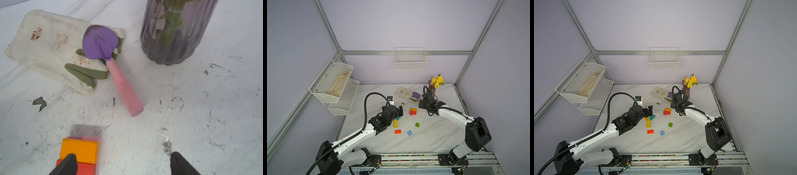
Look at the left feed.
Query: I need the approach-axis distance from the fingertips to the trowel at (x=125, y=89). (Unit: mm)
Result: Still 122 mm.
